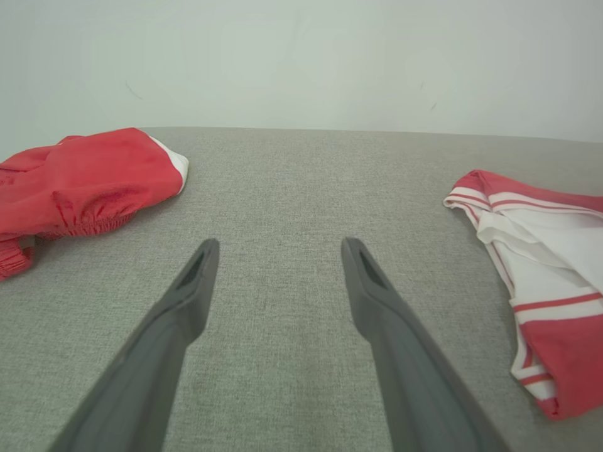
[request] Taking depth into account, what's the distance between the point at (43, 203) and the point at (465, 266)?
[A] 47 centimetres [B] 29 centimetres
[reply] [B]
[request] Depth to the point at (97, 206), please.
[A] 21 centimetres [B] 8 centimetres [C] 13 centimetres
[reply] [A]
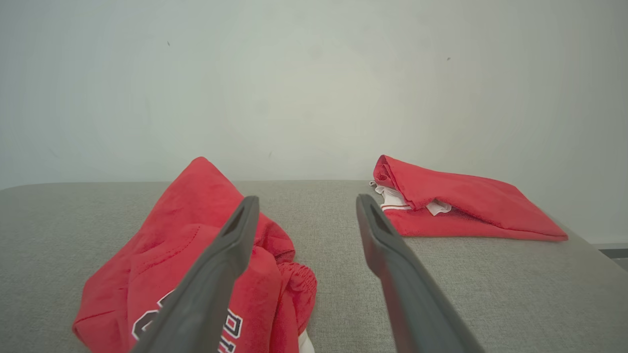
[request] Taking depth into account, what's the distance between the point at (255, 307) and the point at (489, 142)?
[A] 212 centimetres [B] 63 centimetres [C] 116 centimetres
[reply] [B]
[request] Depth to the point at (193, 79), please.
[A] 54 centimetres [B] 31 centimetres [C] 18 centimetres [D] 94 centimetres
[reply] [A]
